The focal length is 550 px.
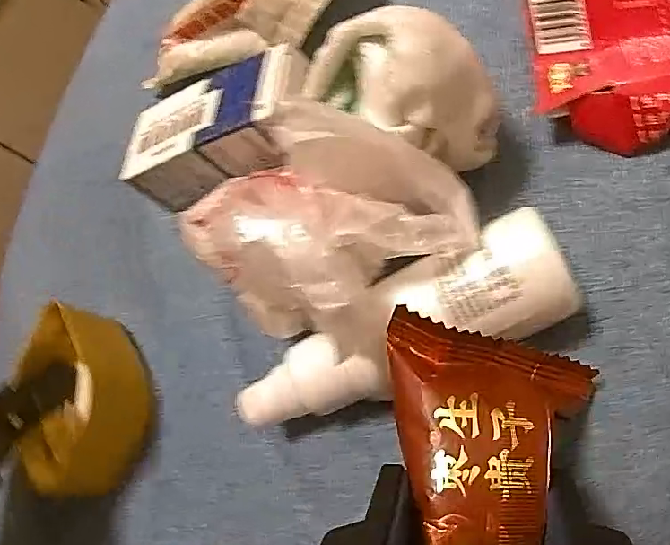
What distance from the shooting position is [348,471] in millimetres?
155

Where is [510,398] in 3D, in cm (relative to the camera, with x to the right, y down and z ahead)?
(3.7, 2.7, 11.1)

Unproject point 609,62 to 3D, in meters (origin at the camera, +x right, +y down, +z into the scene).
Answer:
(0.080, -0.067, 0.145)

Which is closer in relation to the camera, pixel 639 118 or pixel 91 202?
pixel 639 118

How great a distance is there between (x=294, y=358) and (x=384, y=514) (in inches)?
2.47

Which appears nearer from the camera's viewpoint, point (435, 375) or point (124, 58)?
point (435, 375)

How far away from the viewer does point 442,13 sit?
0.20 metres

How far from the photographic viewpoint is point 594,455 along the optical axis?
0.12 metres

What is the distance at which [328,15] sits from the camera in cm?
23.8

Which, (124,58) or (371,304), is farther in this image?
(124,58)

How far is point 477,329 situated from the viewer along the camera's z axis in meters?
0.12

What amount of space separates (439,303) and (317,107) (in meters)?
0.05

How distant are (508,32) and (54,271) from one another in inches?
10.04

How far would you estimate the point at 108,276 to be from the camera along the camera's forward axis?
25.0cm

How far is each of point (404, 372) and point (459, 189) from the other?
0.145 feet

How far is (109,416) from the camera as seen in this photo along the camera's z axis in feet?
0.63

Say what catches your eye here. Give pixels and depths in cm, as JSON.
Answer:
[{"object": "brown snack packet", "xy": [480, 483], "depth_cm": 10.3}, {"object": "blue-and-white box", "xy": [206, 127], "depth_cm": 18.8}, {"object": "small white spray bottle", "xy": [310, 392], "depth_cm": 14.7}, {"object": "torn red wrapper", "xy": [660, 34], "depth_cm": 14.6}]

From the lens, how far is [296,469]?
16.4 centimetres
